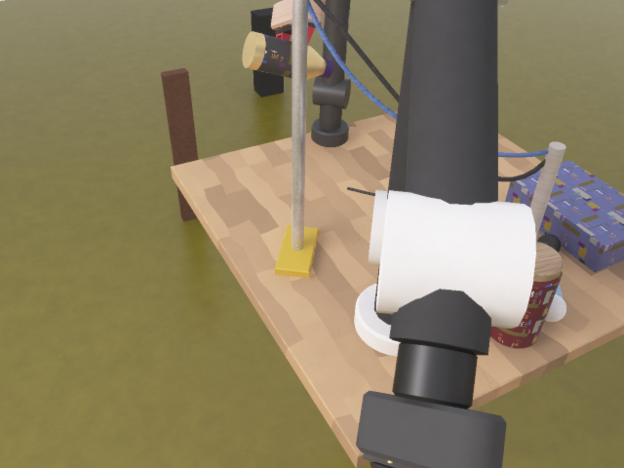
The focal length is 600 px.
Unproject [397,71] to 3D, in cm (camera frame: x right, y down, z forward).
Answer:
(50.7, -96.5, 357.2)

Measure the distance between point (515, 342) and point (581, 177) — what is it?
17.12 inches

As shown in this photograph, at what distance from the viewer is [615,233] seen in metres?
1.003

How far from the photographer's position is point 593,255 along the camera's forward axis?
3.293 ft

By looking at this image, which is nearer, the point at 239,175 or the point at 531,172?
the point at 531,172

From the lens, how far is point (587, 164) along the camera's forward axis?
9.189 feet

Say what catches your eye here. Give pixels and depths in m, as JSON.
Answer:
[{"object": "bottle", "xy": [280, 57], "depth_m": 0.897}]

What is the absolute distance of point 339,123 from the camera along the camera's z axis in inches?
51.34

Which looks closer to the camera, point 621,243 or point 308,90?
point 621,243

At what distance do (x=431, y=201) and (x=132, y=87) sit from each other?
3.169 meters

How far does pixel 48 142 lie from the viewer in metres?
2.842

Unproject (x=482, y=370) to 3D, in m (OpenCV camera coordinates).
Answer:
(0.240, 0.192, 0.846)

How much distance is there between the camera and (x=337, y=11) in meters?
1.157

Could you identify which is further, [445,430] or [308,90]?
[308,90]

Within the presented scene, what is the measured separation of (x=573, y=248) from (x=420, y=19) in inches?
25.65

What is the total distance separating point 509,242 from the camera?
43.0 centimetres

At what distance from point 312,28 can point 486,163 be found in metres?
0.497

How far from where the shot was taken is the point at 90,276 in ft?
6.997
